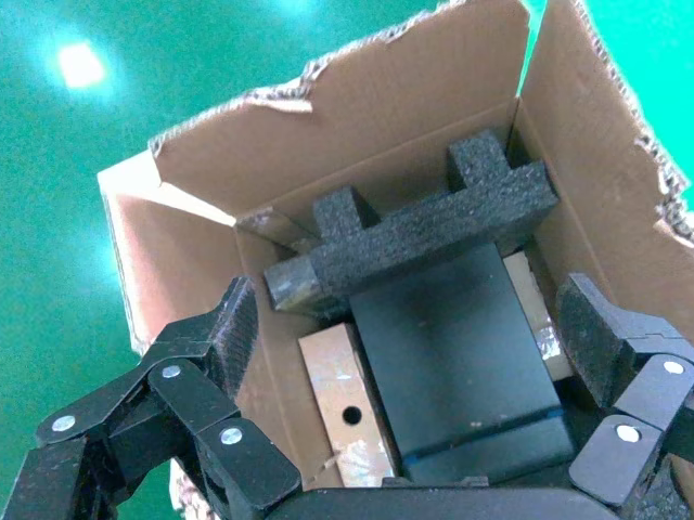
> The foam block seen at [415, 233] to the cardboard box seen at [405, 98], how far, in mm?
roughly 82mm
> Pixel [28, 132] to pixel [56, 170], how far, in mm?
roughly 59mm
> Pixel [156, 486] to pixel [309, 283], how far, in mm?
roughly 317mm
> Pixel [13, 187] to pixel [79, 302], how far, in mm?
roughly 157mm
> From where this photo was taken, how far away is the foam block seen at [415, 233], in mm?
roughly 298mm
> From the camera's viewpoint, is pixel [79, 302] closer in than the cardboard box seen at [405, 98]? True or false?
false
